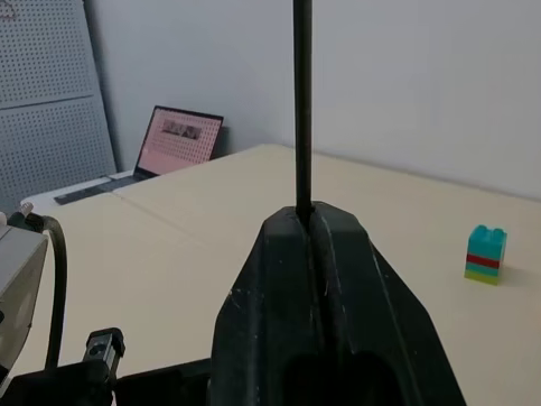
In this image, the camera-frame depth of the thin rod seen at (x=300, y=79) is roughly 8.5 centimetres.
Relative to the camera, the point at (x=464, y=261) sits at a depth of 48.5 centimetres.
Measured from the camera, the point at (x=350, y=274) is 7.0 centimetres away.
